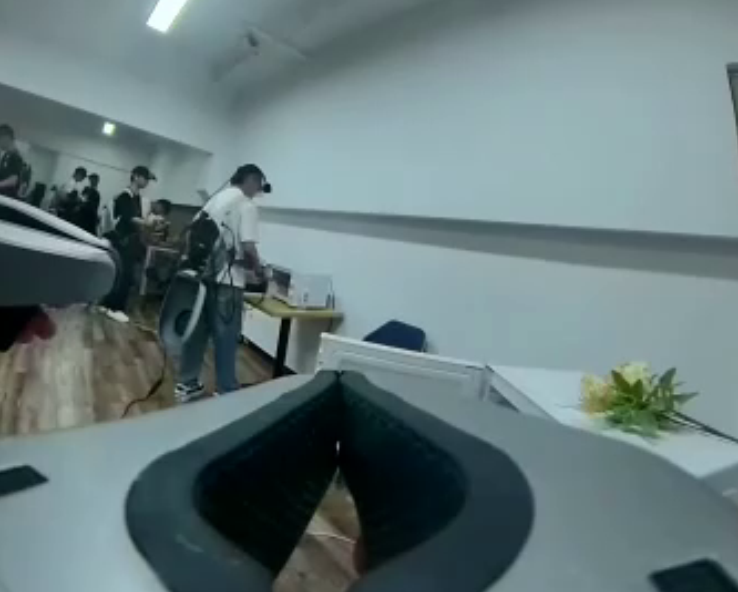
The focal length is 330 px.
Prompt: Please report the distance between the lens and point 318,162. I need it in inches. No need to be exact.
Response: About 101 inches from the camera.

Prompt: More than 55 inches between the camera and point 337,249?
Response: yep

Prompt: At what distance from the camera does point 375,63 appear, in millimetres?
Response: Estimated at 2156 millimetres.

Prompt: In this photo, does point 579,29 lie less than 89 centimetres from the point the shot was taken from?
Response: nope

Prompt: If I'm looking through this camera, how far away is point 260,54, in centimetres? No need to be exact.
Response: Roughly 284 centimetres.

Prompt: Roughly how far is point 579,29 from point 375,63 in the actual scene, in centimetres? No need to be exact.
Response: roughly 149 centimetres

